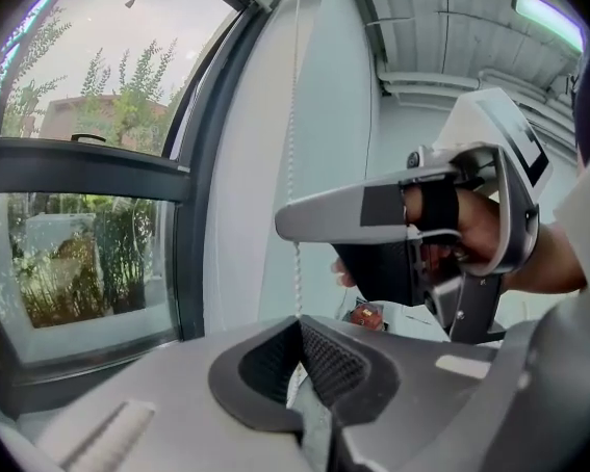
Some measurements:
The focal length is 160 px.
farther item, pixel <217, 195> vs pixel <372, 125> = pixel <372, 125>
farther item, pixel <176, 337> vs pixel <195, 168> = pixel <176, 337>
farther item, pixel <152, 252> vs pixel <237, 180> = pixel <152, 252>
